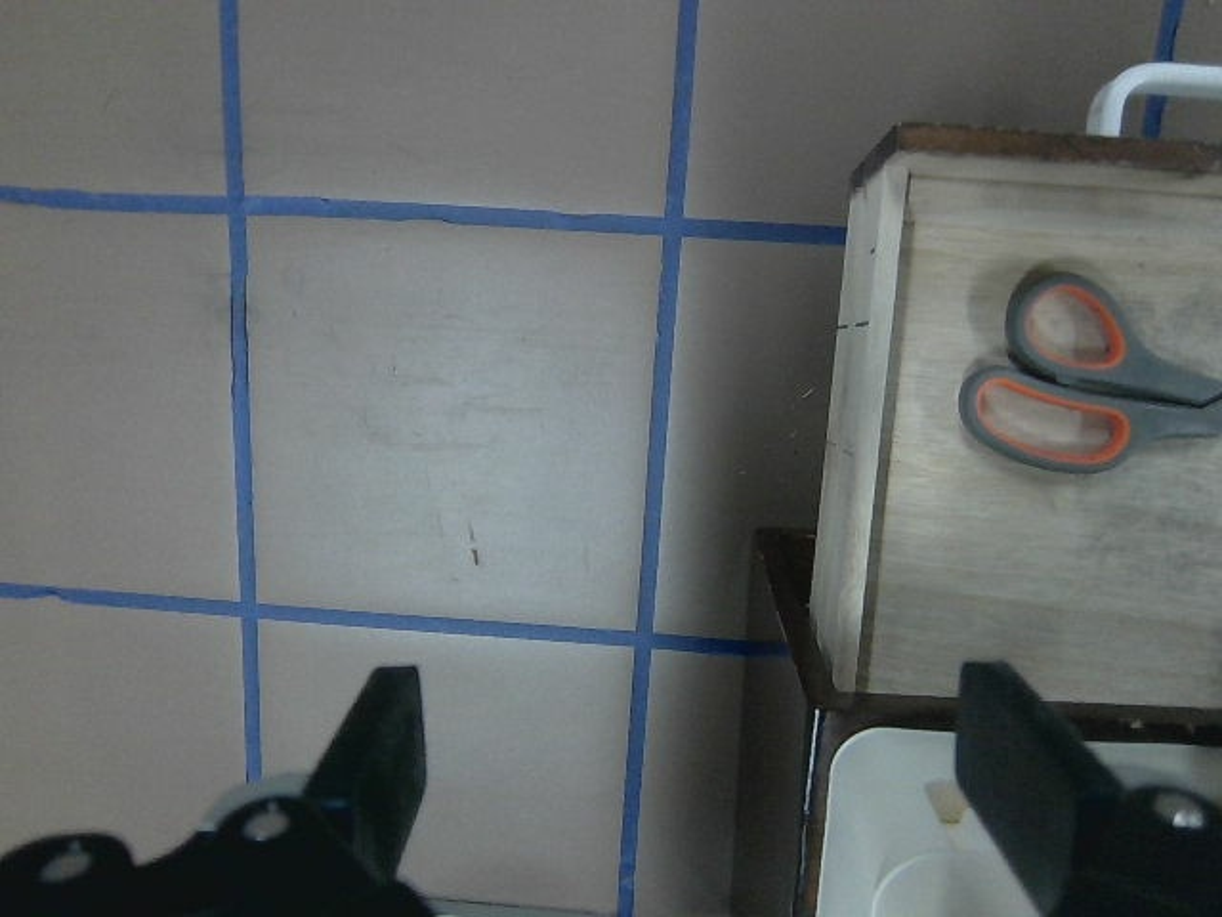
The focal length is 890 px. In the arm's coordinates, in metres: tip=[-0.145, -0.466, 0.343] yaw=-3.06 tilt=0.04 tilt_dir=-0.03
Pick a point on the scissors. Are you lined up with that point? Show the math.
Scissors: at (1096, 396)
Spot straight below the gripper: (685, 400)
Offset right in the image: about 0.165 m
Offset up in the image: about 0.018 m
Image right, in the arm's axes = (cos(yaw), sin(yaw)) = (cos(-3.06), sin(-3.06)) = (-0.997, -0.082)
Image up, in the arm's axes = (-sin(yaw), cos(yaw)) = (0.082, -0.997)
Move = offset right * image right + offset up * image up = 0.165 * (-0.997, -0.082) + 0.018 * (0.082, -0.997) = (-0.163, -0.031) m
Target = tip + move = (-0.145, -0.466) + (-0.163, -0.031) = (-0.308, -0.497) m
Length of the move = sqrt((-0.163)^2 + (-0.031)^2) = 0.166 m
Lined up (within 0.02 m)? 0.166 >= 0.02, so no
